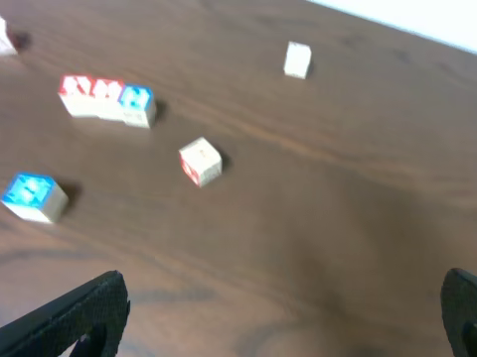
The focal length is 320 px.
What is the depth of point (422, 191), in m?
0.388
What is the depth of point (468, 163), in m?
0.427
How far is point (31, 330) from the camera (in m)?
0.064
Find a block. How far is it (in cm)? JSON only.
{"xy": [36, 198], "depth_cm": 27.6}
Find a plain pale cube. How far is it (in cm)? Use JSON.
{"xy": [298, 51], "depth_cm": 44.6}
